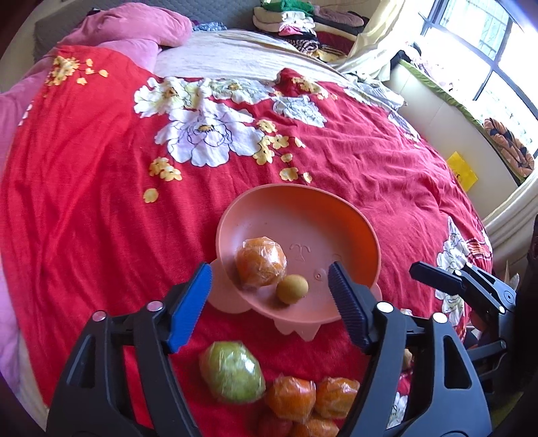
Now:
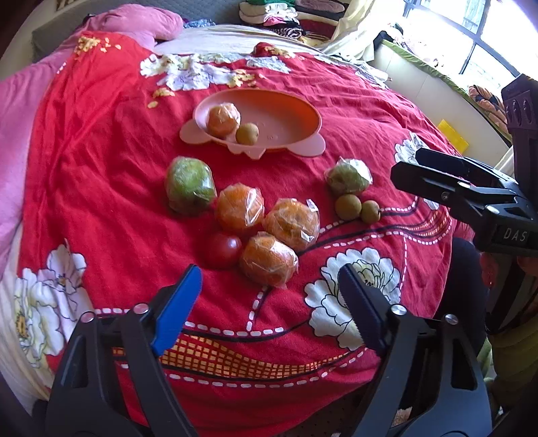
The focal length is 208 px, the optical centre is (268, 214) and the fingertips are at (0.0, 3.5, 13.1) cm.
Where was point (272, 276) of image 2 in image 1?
out of view
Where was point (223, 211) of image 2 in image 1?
[279, 413]
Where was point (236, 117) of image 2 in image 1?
[283, 269]
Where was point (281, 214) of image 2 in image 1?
[332, 406]
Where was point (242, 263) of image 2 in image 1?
out of view
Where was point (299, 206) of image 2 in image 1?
[348, 394]
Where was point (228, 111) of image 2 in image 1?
[271, 258]
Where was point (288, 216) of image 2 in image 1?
[338, 405]
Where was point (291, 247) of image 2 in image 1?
[335, 422]
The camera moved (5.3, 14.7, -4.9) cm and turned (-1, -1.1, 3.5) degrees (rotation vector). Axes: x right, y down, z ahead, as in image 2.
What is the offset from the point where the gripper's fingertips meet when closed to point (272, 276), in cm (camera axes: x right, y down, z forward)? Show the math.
Same point in image 1: out of view, so can't triangulate
Estimated depth ~ 13.4 cm
Right of the camera = (x - centre x) * depth / focal length = (272 - 268) * 13.4 / 208 = 0.3 cm
Down from the camera = (y - centre y) * depth / focal length = (276 - 214) * 13.4 / 208 = 4.0 cm
From the fingertips = (right, down, depth) - fingertips = (0.3, 4.0, 13.4) - (0.0, 3.5, 13.1) = (0.3, 0.5, 0.3) cm
If I closed now, would that point be between the fingertips? yes
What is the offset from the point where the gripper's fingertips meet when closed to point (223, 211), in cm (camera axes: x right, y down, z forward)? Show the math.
Same point in image 1: (279, 413)
Lens distortion: too large to triangulate
Estimated depth ~ 15.2 cm
Right of the camera = (x - centre x) * depth / focal length = (223 - 268) * 15.2 / 208 = -3.3 cm
Down from the camera = (y - centre y) * depth / focal length = (211 - 214) * 15.2 / 208 = -0.2 cm
From the fingertips = (right, down, depth) - fingertips = (-3.3, -0.2, 15.2) - (0.0, 3.5, 13.1) = (-3.3, -3.7, 2.1) cm
If I closed now, would that point be between the fingertips? no
